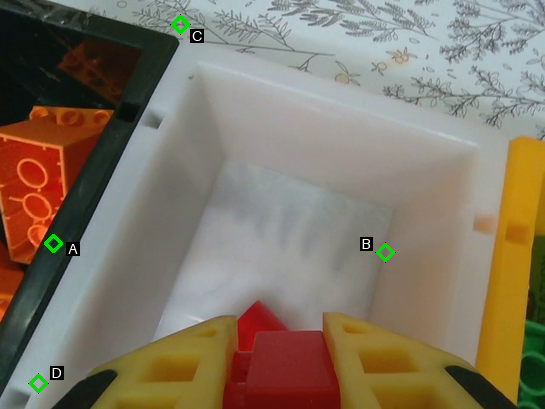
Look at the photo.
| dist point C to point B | 194 mm |
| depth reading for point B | 174 mm |
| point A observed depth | 99 mm |
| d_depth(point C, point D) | 130 mm |
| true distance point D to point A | 38 mm |
